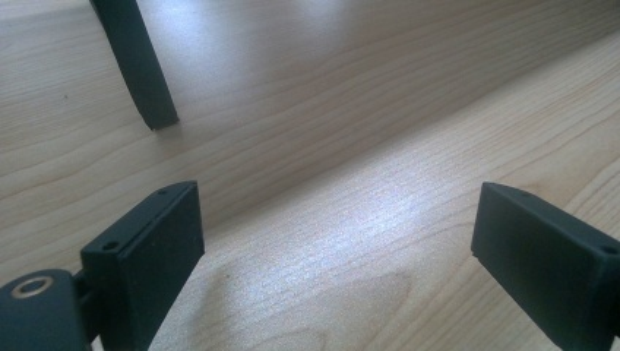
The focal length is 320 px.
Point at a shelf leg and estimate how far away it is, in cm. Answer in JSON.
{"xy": [138, 62], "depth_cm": 12.4}
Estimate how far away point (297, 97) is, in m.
0.174
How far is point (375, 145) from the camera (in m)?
0.155
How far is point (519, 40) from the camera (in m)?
0.221
